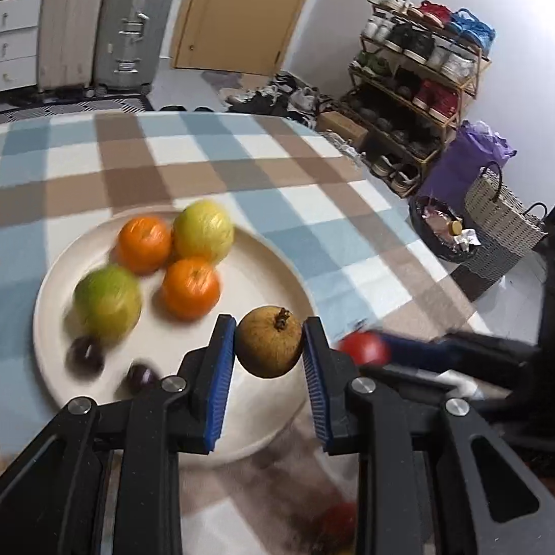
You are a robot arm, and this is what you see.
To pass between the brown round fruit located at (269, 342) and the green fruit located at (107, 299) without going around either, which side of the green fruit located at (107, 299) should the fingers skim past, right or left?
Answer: Right
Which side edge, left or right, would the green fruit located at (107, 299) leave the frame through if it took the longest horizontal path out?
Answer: Right
